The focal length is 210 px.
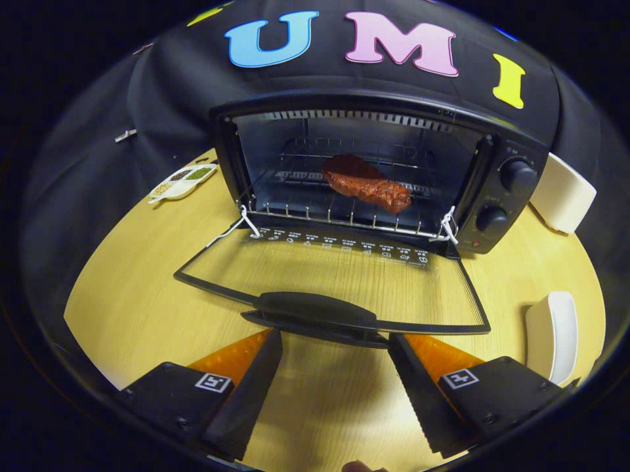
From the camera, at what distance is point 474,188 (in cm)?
15.9

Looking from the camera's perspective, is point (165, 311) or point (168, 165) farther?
point (168, 165)

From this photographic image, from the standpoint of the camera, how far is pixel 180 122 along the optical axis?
1.874 ft

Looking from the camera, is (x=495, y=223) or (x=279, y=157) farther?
(x=279, y=157)

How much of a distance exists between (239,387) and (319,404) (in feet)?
0.372

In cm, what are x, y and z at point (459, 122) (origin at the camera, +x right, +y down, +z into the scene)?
(11.3, -10.9, 12.1)

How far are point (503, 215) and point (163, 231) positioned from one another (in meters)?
0.512

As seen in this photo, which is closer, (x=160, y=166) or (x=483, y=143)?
(x=483, y=143)

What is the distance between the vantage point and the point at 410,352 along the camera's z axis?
99mm

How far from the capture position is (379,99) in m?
0.130

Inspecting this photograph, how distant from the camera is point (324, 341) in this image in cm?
17.9

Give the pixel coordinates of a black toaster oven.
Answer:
[378, 170]

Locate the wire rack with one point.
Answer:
(339, 213)

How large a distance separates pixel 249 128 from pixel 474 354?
1.204ft

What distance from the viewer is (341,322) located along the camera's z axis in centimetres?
13.8

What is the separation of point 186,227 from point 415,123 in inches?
14.58

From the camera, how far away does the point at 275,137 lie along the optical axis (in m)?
0.271

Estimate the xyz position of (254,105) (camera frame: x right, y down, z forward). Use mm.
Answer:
(-58, -137, 157)

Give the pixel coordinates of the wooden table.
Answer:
[129,295]

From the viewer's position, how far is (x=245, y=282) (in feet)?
0.745
